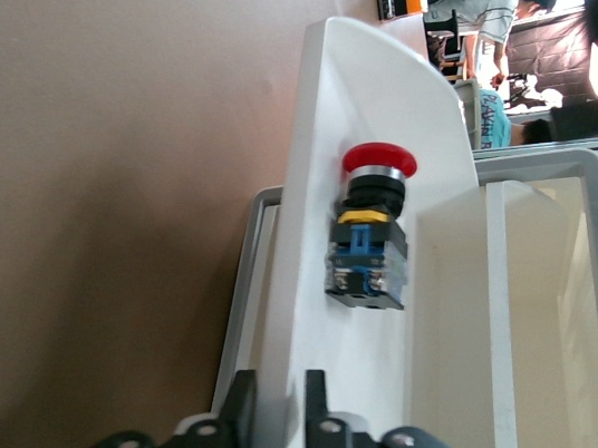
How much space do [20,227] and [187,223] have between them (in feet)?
0.42

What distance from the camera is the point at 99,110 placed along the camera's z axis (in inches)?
10.66

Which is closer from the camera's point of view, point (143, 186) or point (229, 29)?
point (143, 186)

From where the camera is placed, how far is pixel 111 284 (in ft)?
0.89

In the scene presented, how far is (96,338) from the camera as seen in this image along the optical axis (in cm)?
25.9

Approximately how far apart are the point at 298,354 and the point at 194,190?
0.21 metres

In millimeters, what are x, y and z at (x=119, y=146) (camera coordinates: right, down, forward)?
(-116, -50, 283)

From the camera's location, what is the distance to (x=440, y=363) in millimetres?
325

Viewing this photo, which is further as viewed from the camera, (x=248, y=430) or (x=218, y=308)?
(x=218, y=308)

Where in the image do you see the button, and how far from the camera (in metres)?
(372, 227), 0.206 metres

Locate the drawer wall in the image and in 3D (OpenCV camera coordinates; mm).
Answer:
(362,94), at (37, -75, 251)

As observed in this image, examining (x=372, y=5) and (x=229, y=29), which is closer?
(x=229, y=29)

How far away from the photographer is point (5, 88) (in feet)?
0.73

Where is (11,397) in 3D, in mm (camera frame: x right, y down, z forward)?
(-143, 86, 215)

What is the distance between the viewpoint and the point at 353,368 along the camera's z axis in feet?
0.76

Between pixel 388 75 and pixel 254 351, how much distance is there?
0.24 meters

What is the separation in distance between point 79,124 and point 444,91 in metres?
0.22

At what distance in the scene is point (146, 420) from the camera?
0.29 m

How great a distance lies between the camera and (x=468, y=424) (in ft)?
0.95
